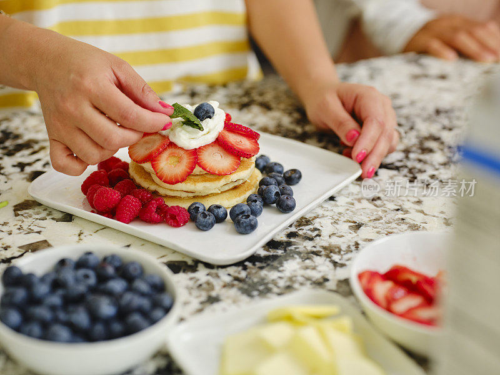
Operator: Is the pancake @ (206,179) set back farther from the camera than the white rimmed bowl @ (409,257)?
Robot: Yes.
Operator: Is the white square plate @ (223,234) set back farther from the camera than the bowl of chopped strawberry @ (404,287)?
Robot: Yes.
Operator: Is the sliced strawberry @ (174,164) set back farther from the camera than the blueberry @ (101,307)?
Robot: Yes.
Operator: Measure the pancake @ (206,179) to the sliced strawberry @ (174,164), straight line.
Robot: I'd say 3.0 cm.
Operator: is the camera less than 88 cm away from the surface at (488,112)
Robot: Yes.
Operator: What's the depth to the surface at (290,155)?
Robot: 72.7 cm.
